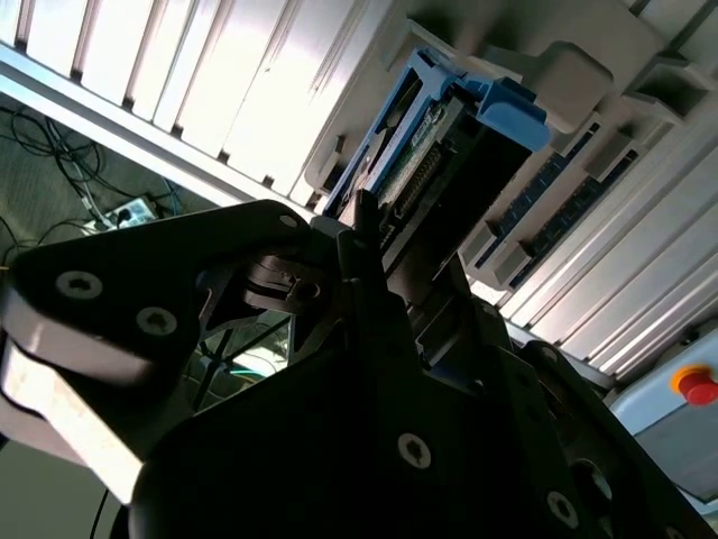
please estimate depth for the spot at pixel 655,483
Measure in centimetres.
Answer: 9.3 centimetres.
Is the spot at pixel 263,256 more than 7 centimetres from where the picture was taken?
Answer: Yes.
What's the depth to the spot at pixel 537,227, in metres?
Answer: 0.370 metres.
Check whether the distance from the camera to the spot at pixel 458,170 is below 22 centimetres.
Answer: Yes.
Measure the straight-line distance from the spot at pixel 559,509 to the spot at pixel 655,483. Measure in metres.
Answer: 0.043 metres.
